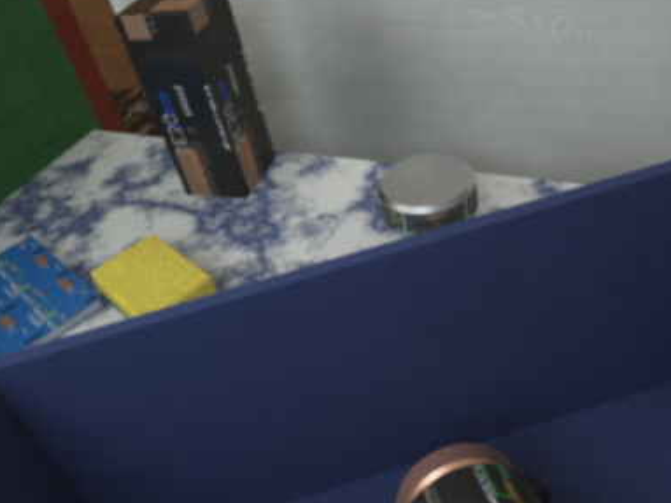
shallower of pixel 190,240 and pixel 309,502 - pixel 309,502
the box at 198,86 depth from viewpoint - 60.2 cm
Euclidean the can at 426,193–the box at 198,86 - 22.1 cm
